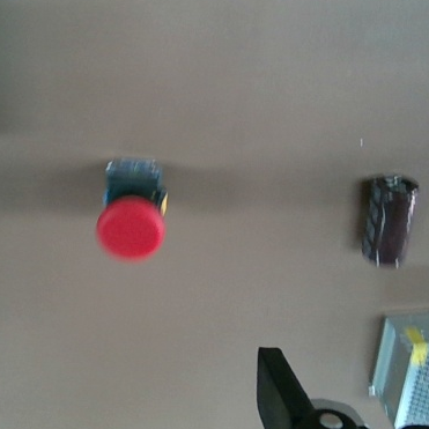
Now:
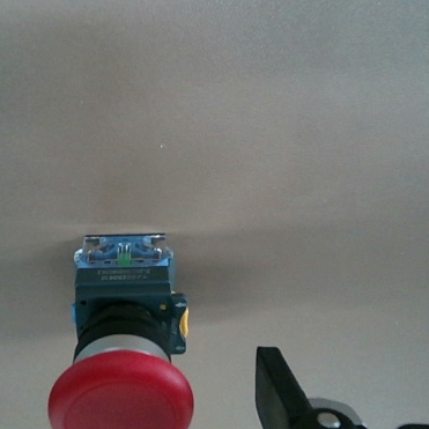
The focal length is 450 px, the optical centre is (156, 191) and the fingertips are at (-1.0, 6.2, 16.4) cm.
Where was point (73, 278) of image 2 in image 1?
[104, 181]
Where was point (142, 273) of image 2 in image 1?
[144, 178]
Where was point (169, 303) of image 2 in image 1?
[157, 191]
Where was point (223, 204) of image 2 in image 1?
[192, 147]
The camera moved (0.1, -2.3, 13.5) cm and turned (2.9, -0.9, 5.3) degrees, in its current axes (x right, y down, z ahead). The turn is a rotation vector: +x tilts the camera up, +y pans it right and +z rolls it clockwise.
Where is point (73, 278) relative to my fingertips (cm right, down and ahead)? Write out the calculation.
Same point in image 1: (104, 181)
Lens distortion: small
Without the rotation = (104, 181) rotated by (-2.9, 0.9, -5.3) degrees = (111, 208)
Disparity in y = 208 - 278 = -70 px
Pixels from centre = 208 - 191 = 17 px
Depth = (focal length · move down - pixels from centre · move ahead) / disparity = (450 · (-2.3) - 17 · 13.5) / (-70) = (-1035 - 229.5) / (-70) = -1264.5 / (-70) = 18.1 cm
Right of the camera = (x - centre x) · depth / focal length = (73 - 156) · 18.1 / 450 = -3.3 cm
Down from the camera = (y - centre y) · depth / focal length = (278 - 191) · 18.1 / 450 = 3.5 cm
From the fingertips = (right, down, depth) - fingertips = (-3.3, 3.5, 18.1) - (-1.0, 6.2, 16.4) = (-2.3, -2.7, 1.7) cm
Between the fingers? no
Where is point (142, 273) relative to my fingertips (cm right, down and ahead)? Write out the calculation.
Same point in image 1: (144, 178)
Lens distortion: small
Without the rotation = (144, 178) rotated by (-2.9, 0.9, -5.3) degrees = (151, 202)
Disparity in y = 202 - 273 = -71 px
Pixels from centre = 202 - 191 = 11 px
Depth = (focal length · move down - pixels from centre · move ahead) / disparity = (450 · (-2.3) - 11 · 13.5) / (-71) = (-1035 - 148.5) / (-71) = -1183.5 / (-71) = 16.7 cm
Right of the camera = (x - centre x) · depth / focal length = (142 - 156) · 16.7 / 450 = -0.5 cm
Down from the camera = (y - centre y) · depth / focal length = (273 - 191) · 16.7 / 450 = 3.0 cm
From the fingertips = (right, down, depth) - fingertips = (-0.5, 3.0, 16.7) - (-1.0, 6.2, 16.4) = (0.5, -3.2, 0.3) cm
Between the fingers? no
